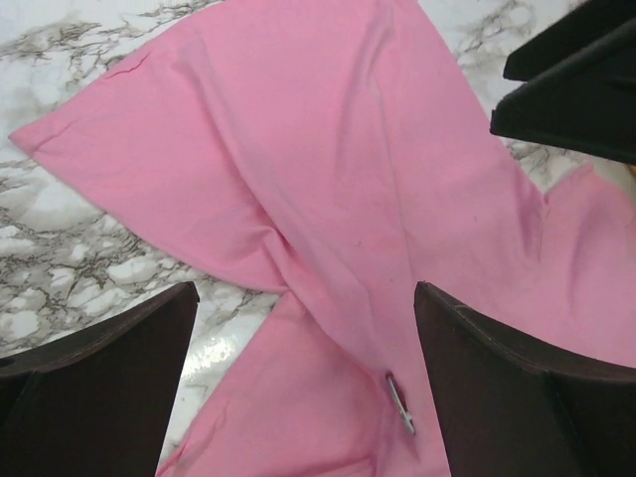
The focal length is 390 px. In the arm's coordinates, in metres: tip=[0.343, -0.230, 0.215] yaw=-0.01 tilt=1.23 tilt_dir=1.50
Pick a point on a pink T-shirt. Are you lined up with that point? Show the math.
Pink T-shirt: pixel (299, 146)
Where the gripper would land if lowered vertically: (279, 343)
Gap right in the image ≈ 0.014 m
Gap up in the image ≈ 0.192 m
Image right, in the arm's axes = (cos(yaw), sin(yaw)) = (cos(-0.01), sin(-0.01)) = (1.000, -0.010)
Image up, in the arm's axes = (-sin(yaw), cos(yaw)) = (0.010, 1.000)
Move = gap right · image right + gap up · image up = 0.014 · (1.000, -0.010) + 0.192 · (0.010, 1.000) = (0.016, 0.192) m
New position = tip + move = (0.343, -0.230) + (0.016, 0.192) = (0.359, -0.038) m
Length of the move = √(0.016² + 0.192²) = 0.193 m
Lined up (within 0.02 m)? 0.193 ≥ 0.02, so no
